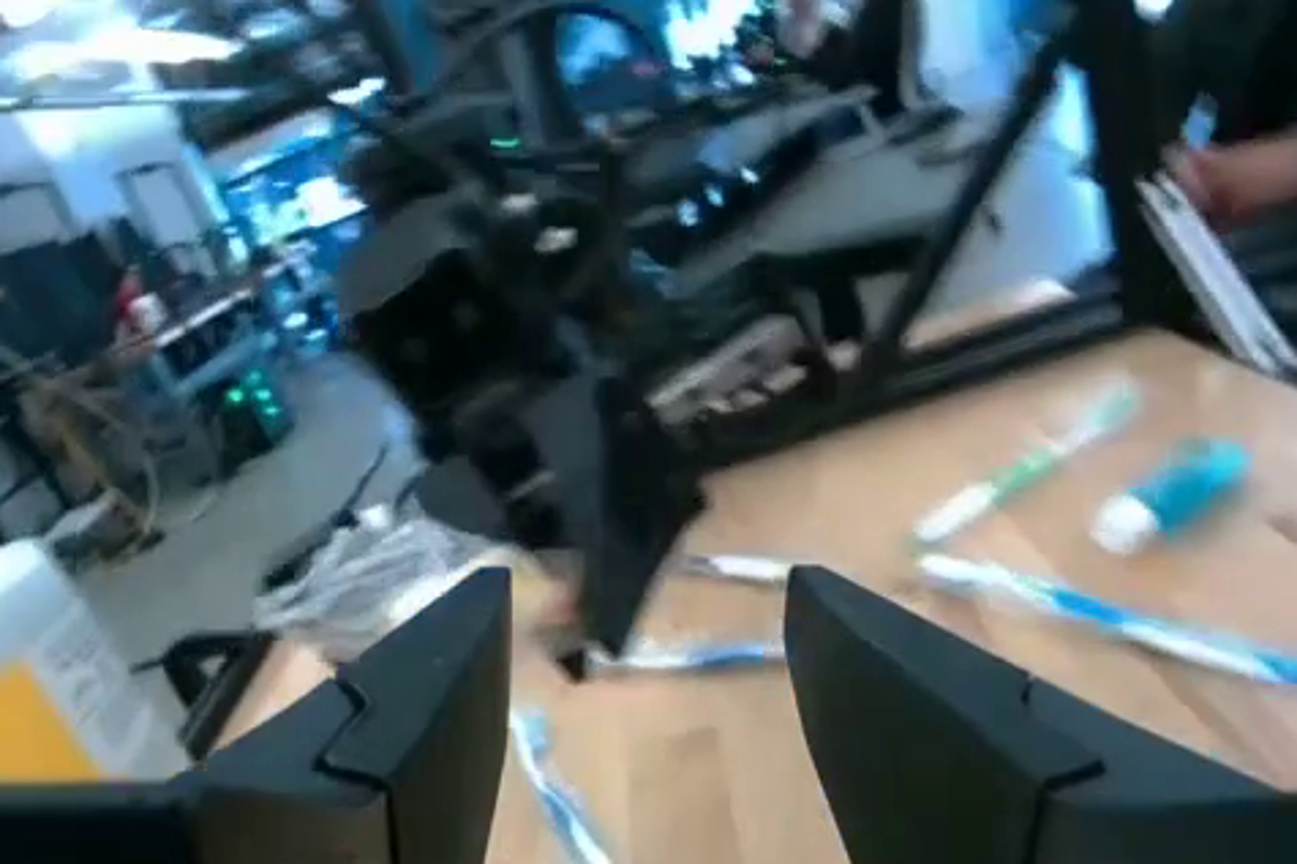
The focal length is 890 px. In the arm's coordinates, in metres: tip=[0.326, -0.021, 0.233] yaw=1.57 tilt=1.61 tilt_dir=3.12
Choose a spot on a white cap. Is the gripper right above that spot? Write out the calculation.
White cap: at (1129, 527)
Going straight down, the gripper lands: below the picture
Error right in the picture ~ 0.213 m
Error up in the picture ~ 0.303 m
Picture right, in the arm's axes = (cos(yaw), sin(yaw)) = (cos(1.57), sin(1.57)) = (0.001, 1.000)
Picture up, in the arm's axes = (-sin(yaw), cos(yaw)) = (-1.000, 0.001)
Move = error right * picture right + error up * picture up = 0.213 * (0.001, 1.000) + 0.303 * (-1.000, 0.001) = (-0.303, 0.213) m
New position = tip + move = (0.326, -0.021) + (-0.303, 0.213) = (0.023, 0.192) m
Length of the move = sqrt((-0.303)**2 + 0.213**2) = 0.370 m
Lined up (within 0.02 m)? 0.370 >= 0.02, so no
